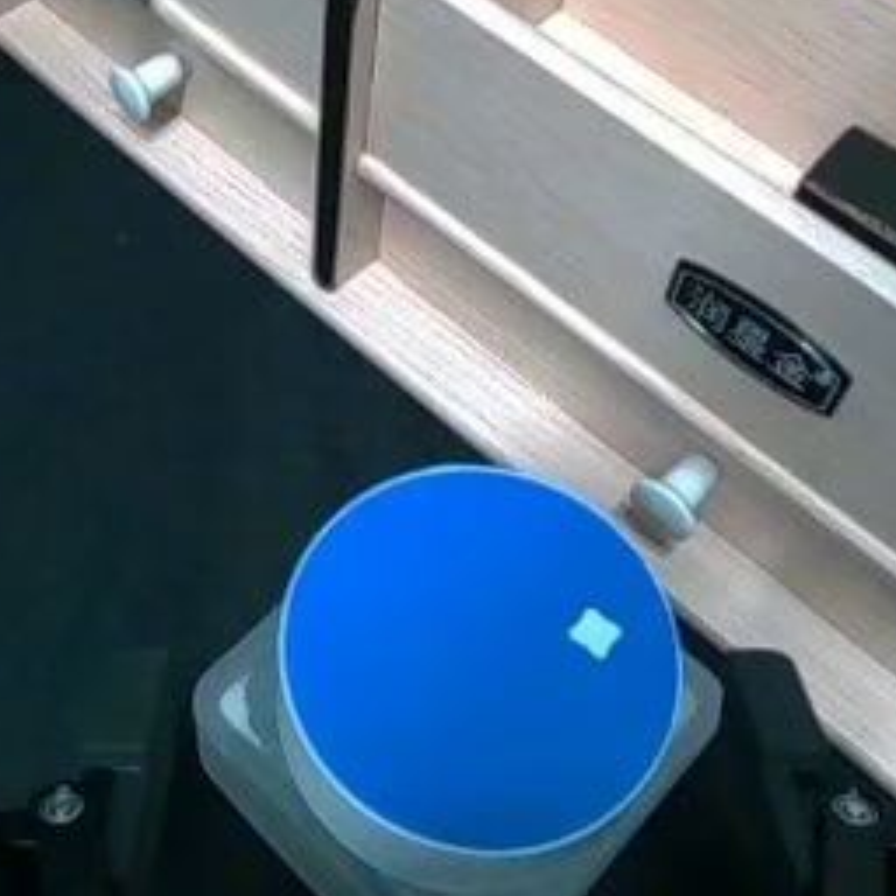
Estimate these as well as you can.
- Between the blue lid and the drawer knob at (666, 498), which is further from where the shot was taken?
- The drawer knob
